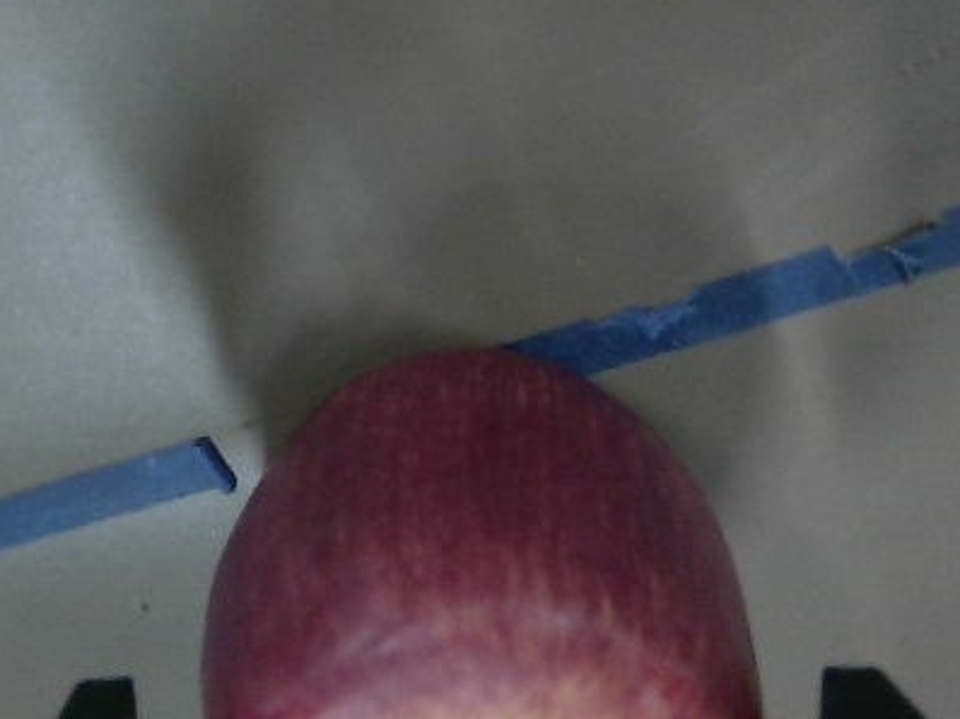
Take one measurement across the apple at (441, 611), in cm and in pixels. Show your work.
Physical size ≈ 6.5 cm
Edge pixels: (208, 611), (744, 611)
Size in the image = 744 - 208 = 536 px
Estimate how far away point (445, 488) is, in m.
0.128
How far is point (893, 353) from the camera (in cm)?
17.3
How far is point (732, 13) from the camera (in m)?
0.149
